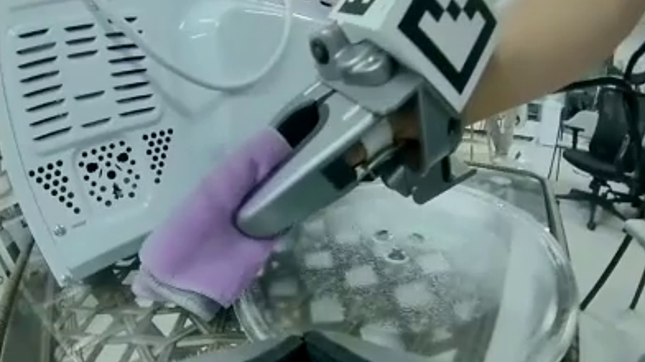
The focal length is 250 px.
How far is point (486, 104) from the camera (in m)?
0.130
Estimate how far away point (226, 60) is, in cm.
17.3
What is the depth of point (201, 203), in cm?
13.7
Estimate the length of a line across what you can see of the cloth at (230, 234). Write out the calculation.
Actual size ≈ 6.3 cm
Opposite edges: (189, 196), (262, 265)
Apparent size = √((262 - 189)² + (265 - 196)²) = 100 px
